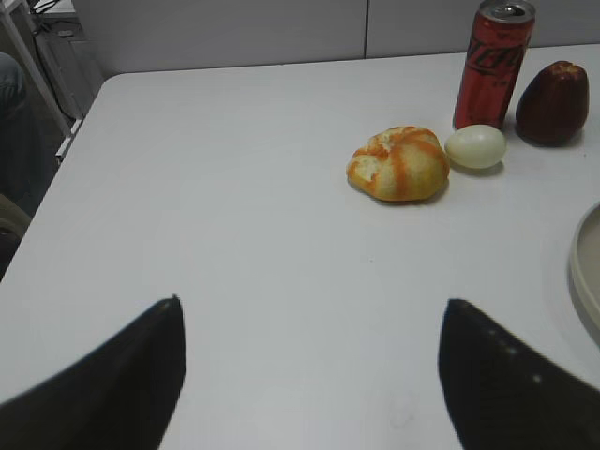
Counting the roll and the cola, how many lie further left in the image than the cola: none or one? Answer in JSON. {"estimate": "one"}
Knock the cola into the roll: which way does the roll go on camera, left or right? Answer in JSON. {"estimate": "left"}
